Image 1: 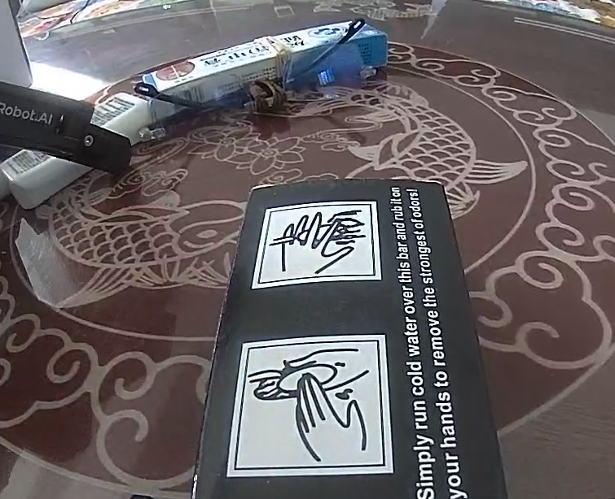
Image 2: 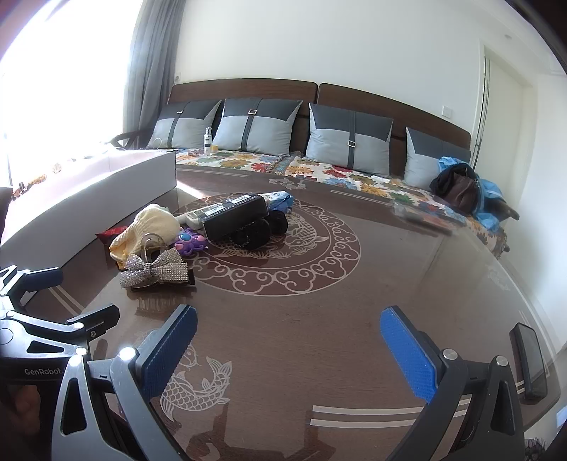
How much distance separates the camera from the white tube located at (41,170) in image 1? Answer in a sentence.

Looking through the camera, the white tube located at (41,170) in image 1 is about 220mm away.

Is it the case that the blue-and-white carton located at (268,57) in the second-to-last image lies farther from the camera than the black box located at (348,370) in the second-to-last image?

Yes.

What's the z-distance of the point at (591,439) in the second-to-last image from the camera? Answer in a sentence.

Measured from the camera, the point at (591,439) in the second-to-last image is 108mm away.

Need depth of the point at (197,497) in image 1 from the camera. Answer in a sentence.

Relative to the camera, the point at (197,497) in image 1 sits at a depth of 79mm.

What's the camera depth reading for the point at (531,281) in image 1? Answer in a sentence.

Judging by eye, the point at (531,281) in image 1 is 152mm from the camera.

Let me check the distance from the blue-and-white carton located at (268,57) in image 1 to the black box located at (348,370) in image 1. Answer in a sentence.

The direct distance between the blue-and-white carton located at (268,57) in image 1 and the black box located at (348,370) in image 1 works out to 215mm.

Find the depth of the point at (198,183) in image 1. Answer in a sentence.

Looking through the camera, the point at (198,183) in image 1 is about 214mm away.

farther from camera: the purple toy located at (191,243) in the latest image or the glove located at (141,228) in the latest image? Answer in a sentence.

Depth comparison of the purple toy located at (191,243) in the latest image and the glove located at (141,228) in the latest image: the farther is the purple toy.

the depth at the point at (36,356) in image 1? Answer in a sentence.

The point at (36,356) in image 1 sits 152mm from the camera.

